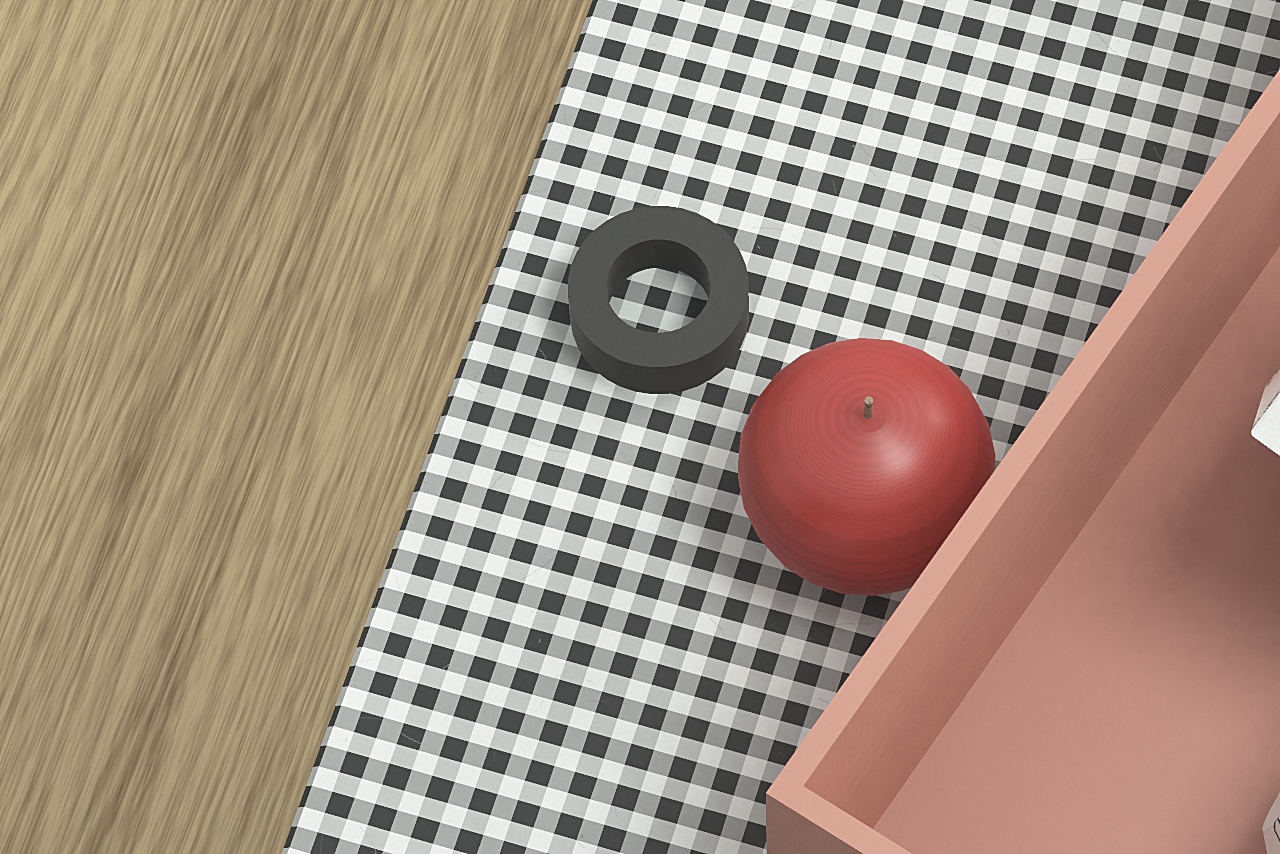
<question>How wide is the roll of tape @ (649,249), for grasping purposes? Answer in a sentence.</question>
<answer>I'd estimate 0.05 m.</answer>
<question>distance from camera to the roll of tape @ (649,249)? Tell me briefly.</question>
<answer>Maybe 1.49 m.</answer>
